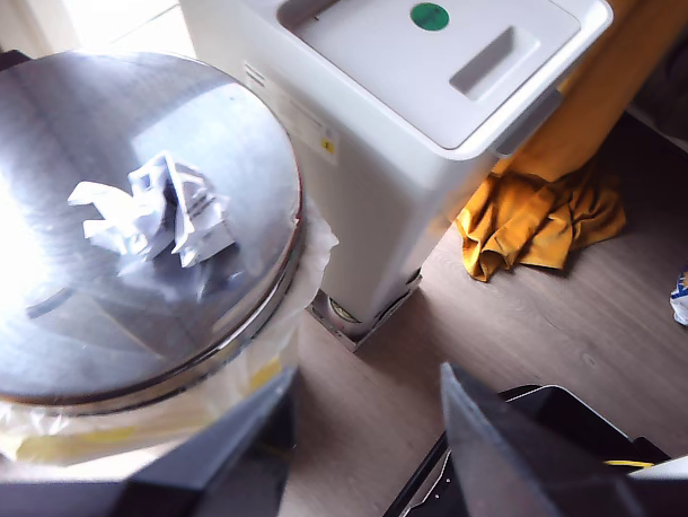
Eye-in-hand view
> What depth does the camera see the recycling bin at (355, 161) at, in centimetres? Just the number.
47.2
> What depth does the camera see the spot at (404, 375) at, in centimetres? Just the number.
97.4
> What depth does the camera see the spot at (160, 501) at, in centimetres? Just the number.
6.3
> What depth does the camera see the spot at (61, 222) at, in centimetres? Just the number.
35.3
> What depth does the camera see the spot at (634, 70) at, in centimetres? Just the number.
83.7
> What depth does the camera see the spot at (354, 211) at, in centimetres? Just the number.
55.5
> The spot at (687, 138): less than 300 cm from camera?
Yes
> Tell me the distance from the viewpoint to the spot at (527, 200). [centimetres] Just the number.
115.4
